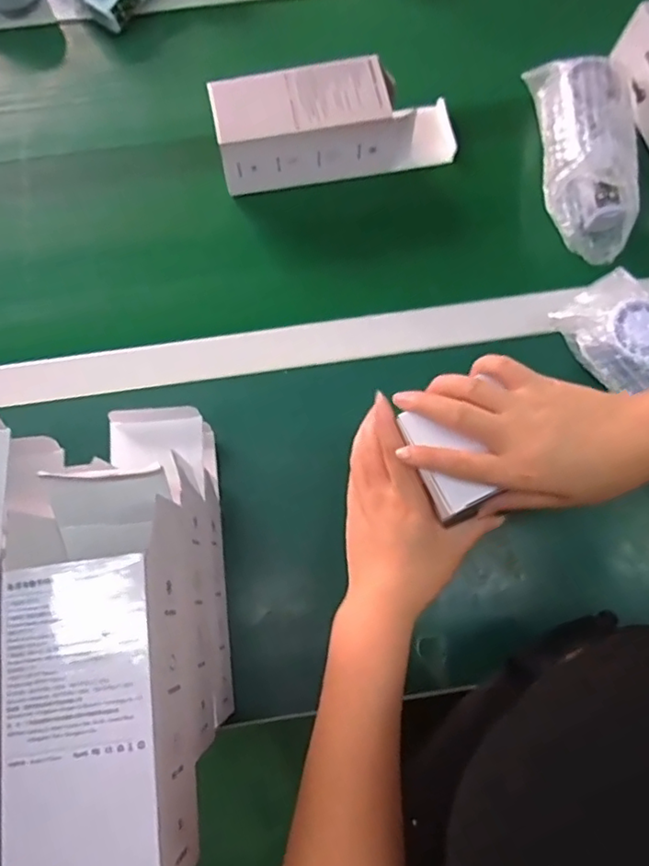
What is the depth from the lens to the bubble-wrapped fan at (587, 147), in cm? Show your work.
Edge pixels: (570, 58), (607, 264)
Physical size across the view ≈ 20.1 cm
Size in pixels = √((607 - 570)² + (264 - 58)²) = 209 px
Focal length ≈ 590 px
Distance from the camera = focal length · physical size / size in pixels = 590 · 20.1 / 209 = 56.7 cm
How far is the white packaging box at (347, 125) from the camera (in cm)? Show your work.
Edge pixels: (216, 139), (446, 103)
Physical size across the view ≈ 22.7 cm
Size in pixels = √((446 - 216)² + (139 - 103)²) = 233 px
Distance from the camera = focal length · physical size / size in pixels = 590 · 22.7 / 233 = 57.5 cm
